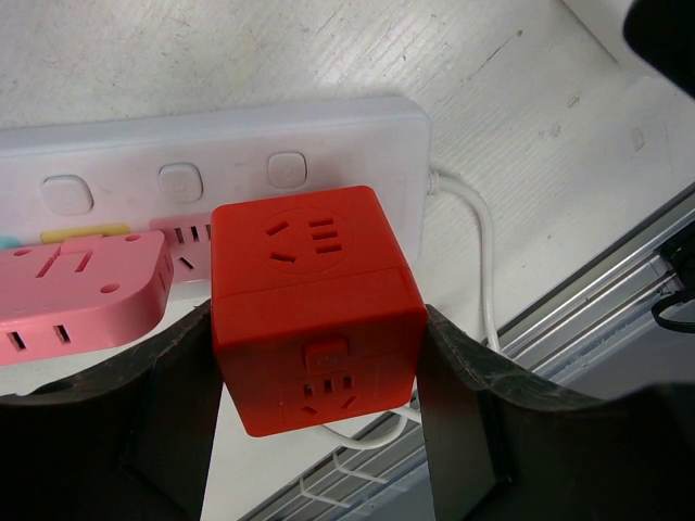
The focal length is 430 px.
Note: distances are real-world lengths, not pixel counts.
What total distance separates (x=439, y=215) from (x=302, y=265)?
0.419 feet

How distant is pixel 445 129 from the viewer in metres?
0.205

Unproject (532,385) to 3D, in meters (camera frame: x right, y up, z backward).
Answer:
(0.035, -0.022, -0.077)

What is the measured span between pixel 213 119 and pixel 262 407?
0.112m

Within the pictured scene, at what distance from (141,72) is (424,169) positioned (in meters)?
0.121

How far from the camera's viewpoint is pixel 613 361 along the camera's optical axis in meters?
0.354

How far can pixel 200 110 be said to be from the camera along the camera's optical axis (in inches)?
7.08

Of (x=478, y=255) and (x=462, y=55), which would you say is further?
(x=478, y=255)

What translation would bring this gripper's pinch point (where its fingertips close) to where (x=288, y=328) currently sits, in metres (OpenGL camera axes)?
(-0.008, 0.000, 0.037)

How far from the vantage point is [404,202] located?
190mm

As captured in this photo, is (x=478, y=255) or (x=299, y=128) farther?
(x=478, y=255)

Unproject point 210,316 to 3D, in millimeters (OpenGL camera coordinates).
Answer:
(-38, -15, -126)

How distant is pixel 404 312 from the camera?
11.6 centimetres

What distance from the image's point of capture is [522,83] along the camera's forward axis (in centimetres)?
19.9

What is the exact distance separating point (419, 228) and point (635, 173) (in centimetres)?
14.4

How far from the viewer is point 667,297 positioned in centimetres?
30.8

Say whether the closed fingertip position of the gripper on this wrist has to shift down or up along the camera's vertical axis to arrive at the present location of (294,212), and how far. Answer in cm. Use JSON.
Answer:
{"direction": "up", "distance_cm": 3.5}

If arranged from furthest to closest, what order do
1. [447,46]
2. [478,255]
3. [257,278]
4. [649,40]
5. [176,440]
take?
[478,255] > [447,46] > [257,278] > [176,440] > [649,40]

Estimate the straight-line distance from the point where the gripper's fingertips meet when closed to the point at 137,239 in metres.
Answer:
0.078

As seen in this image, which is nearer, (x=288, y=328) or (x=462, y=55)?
(x=288, y=328)

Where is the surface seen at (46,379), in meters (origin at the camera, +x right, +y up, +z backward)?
(-0.174, -0.068, -0.250)

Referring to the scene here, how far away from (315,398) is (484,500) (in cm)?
6.6

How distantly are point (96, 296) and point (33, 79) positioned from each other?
0.318 feet

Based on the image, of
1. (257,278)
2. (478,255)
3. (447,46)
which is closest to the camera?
(257,278)

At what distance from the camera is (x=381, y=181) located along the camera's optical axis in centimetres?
18.2

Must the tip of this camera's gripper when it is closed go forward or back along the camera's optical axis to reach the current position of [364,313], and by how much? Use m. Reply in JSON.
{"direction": "back", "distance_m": 0.034}

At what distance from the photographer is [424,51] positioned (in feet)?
0.598
